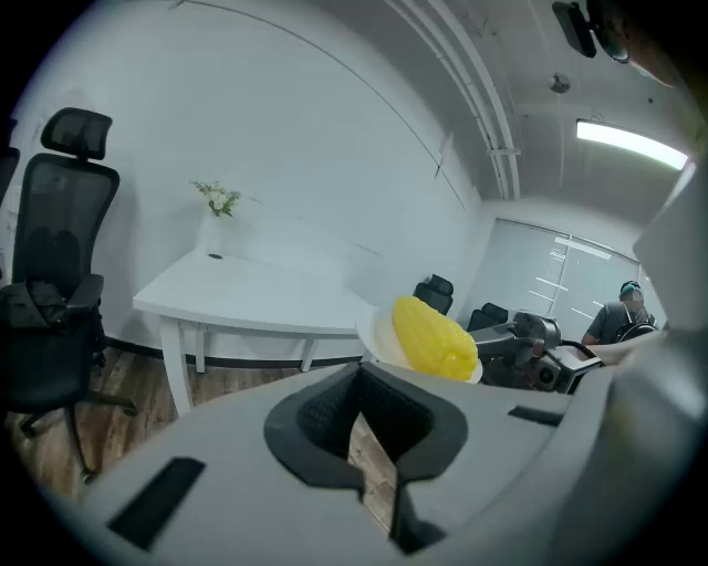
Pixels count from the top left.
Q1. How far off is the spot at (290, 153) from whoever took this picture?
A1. ~77.2 cm.

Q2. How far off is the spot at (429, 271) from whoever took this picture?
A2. ~188.8 cm.

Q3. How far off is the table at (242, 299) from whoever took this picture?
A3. ~44.5 cm.

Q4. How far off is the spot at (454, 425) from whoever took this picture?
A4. ~4.2 cm.

